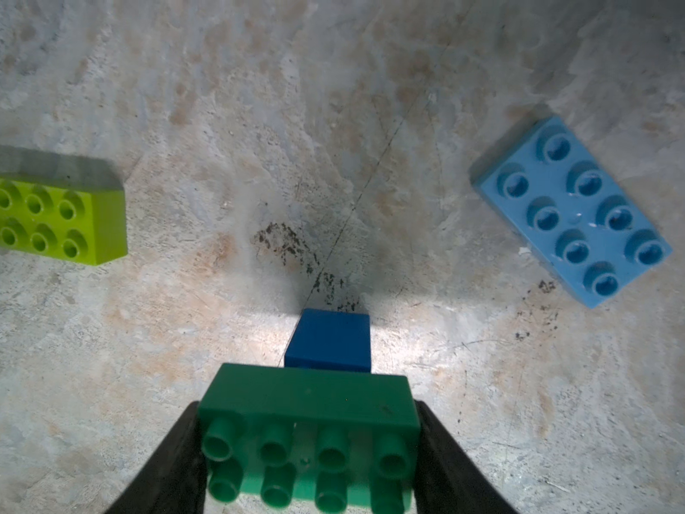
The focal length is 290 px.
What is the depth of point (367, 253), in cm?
13.1
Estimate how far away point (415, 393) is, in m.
0.14
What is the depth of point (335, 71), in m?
0.12
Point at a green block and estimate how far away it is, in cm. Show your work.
Location: (310, 434)
Edges: (202, 432), (417, 447)
Size in the image = sqrt((417 - 202)^2 + (447 - 432)^2) = 216 px
Real size: about 5.8 cm
Distance from the camera = focal length * real size / size in the image = 290 * 5.8 / 216 = 7.8 cm
